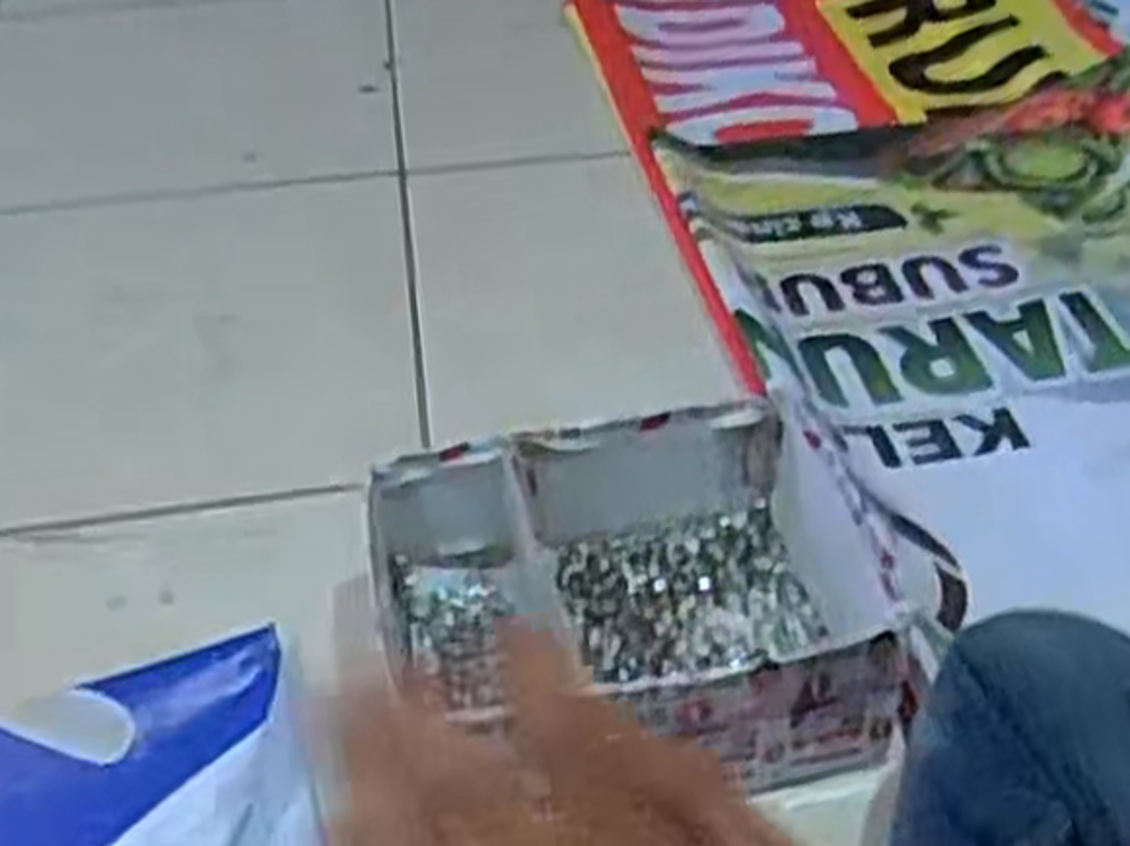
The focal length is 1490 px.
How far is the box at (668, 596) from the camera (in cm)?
83.7
